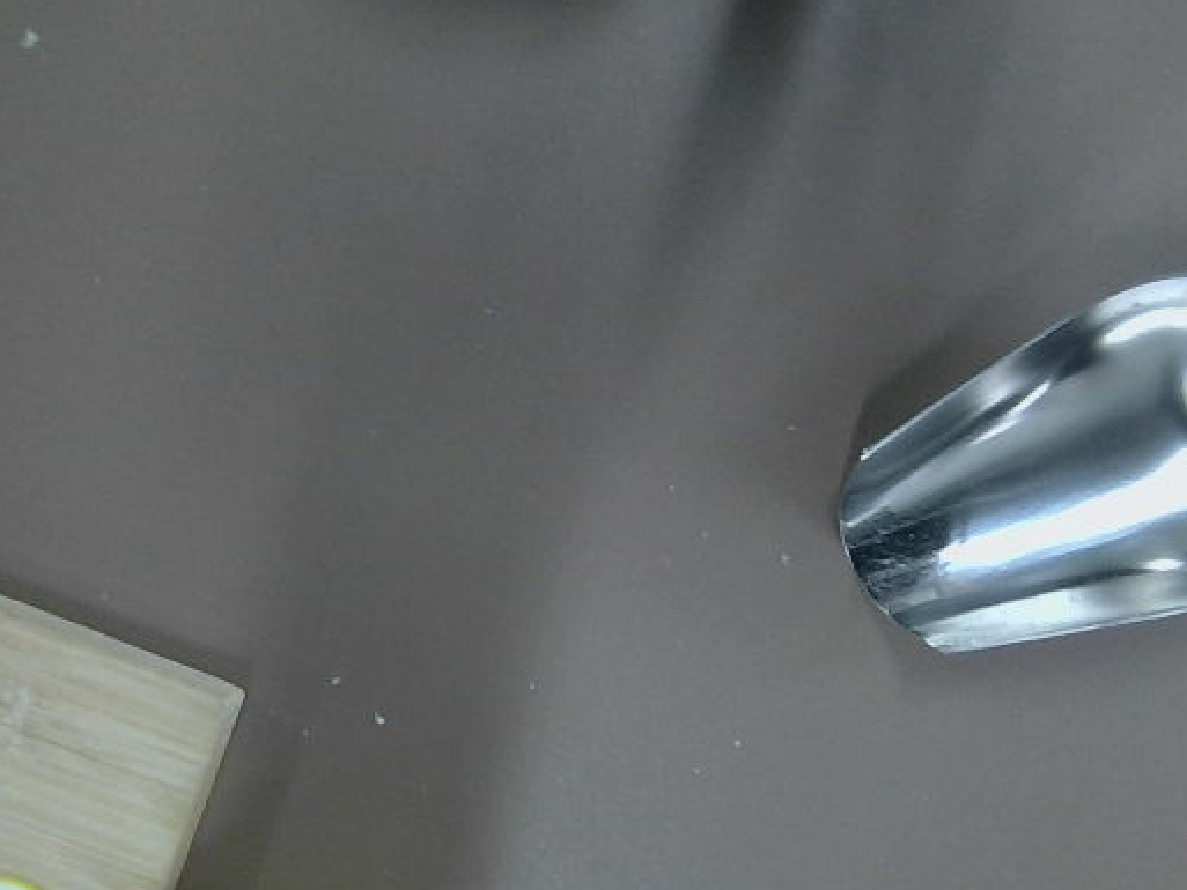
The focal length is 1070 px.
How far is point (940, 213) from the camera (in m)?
0.344
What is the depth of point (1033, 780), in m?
0.353
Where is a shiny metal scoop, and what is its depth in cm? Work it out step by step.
Pixel: (1111, 463)
Opposite edges: (1071, 319), (1156, 617)
Apparent span = sqrt((1156 - 1071)**2 + (617 - 319)**2) = 310 px
Actual span ~ 9.4 cm
Depth = focal length * actual span / apparent span = 1070 * 9.4 / 310 = 32.4 cm
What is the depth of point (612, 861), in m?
0.355
